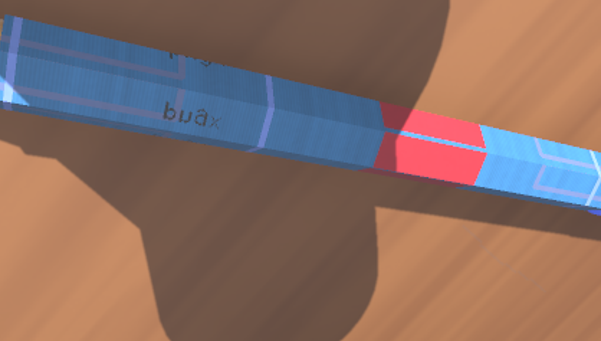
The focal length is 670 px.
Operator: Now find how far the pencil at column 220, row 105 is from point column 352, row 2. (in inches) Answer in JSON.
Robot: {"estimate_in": 1.0}
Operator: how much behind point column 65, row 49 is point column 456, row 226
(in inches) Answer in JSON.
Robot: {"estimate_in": 1.4}
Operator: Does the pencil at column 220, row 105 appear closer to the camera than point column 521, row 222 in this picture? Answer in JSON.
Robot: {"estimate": true}
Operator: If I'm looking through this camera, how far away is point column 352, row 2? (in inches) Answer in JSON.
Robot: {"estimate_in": 3.6}
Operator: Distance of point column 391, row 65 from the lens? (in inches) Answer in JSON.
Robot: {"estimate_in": 3.8}
